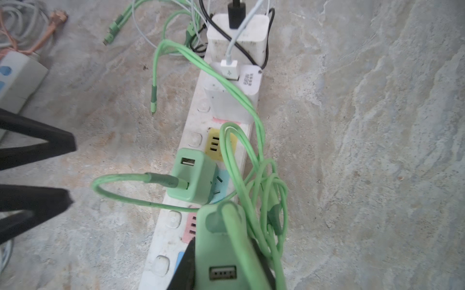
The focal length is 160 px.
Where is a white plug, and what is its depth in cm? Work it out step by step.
Location: (230, 69)
Endpoints: (220, 69), (239, 69)
Size in pixels = 239 - 220 = 19 px
Actual size ≈ 1.5 cm
Depth = focal length × actual size / size in pixels = 160 × 1.5 / 19 = 12.6 cm
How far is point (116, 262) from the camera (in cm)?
20.0
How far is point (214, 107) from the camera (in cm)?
17.1
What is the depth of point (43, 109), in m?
0.273
